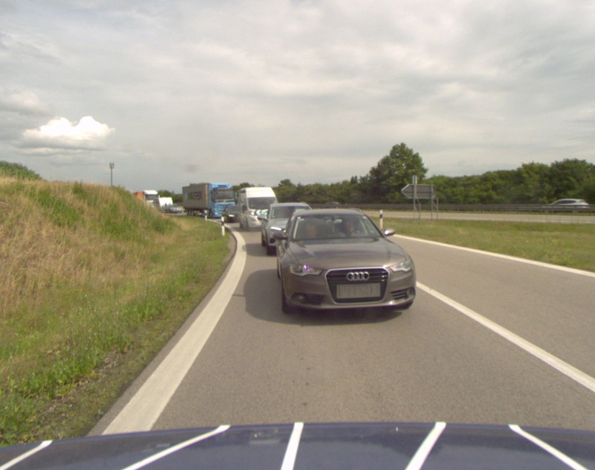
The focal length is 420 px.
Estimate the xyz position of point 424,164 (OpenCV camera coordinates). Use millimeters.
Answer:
(23736, -13291, 77692)

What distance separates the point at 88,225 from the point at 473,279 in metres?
13.5

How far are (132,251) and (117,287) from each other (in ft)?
15.4

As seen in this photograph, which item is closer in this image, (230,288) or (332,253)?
(332,253)

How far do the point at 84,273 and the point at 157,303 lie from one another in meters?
4.59

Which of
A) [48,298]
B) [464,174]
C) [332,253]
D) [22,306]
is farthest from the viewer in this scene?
[464,174]

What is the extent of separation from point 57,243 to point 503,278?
11.6m

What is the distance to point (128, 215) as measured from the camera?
2240cm

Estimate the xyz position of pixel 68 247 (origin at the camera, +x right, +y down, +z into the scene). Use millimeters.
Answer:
(-6558, 346, 12115)

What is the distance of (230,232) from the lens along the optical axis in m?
25.4

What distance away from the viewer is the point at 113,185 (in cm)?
3019

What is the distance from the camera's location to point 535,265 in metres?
10.4

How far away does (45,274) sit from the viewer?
9.30 meters

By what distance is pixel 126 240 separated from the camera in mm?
15951

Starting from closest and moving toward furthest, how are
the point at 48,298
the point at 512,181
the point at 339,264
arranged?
the point at 339,264
the point at 48,298
the point at 512,181

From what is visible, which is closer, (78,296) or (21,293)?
(21,293)

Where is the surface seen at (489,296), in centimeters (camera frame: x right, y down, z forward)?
(332, 105, 732)

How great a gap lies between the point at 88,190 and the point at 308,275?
20.3 meters

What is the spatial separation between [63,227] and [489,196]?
5945 cm

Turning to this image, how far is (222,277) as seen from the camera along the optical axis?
33.8 ft

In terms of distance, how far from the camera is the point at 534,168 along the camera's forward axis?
2391 inches

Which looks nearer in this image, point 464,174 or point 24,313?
point 24,313

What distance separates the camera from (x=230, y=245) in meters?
18.0
